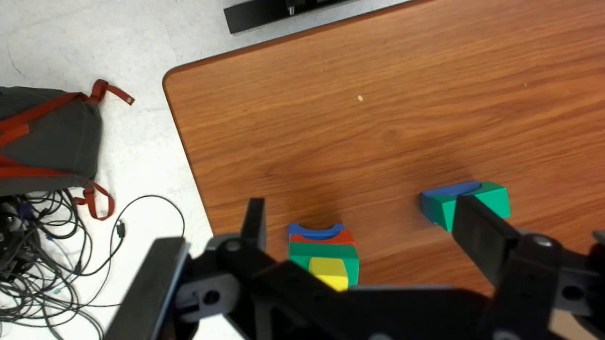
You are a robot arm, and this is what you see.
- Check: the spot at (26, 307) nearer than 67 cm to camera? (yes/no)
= No
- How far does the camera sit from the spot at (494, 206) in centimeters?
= 31.7
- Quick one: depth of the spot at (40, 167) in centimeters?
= 94.6
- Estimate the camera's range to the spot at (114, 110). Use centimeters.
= 109.2
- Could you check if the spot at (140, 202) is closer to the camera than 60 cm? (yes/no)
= No
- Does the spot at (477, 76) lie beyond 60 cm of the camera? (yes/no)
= No
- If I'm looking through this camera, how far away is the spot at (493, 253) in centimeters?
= 13.0
